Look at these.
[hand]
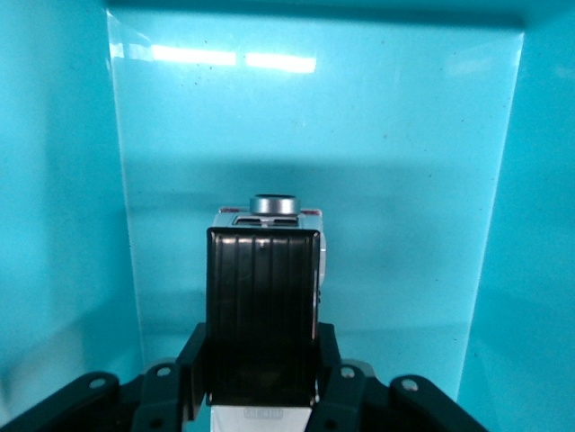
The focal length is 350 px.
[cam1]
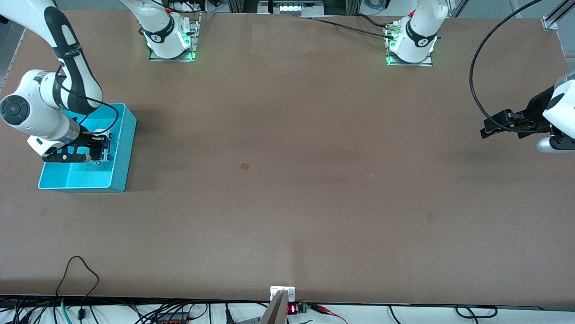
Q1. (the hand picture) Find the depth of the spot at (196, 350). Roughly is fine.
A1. Its depth is about 132 mm.

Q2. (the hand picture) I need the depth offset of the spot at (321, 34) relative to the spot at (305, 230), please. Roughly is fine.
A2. I'd say 45 mm.

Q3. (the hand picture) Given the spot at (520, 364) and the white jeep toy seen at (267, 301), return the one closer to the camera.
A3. It looks like the white jeep toy seen at (267, 301) is nearer.

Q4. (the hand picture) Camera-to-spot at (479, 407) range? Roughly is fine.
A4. 224 mm or so.

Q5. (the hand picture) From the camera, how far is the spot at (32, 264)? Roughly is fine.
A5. The depth is 124 mm.

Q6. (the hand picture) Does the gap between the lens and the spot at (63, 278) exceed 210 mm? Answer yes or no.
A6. no

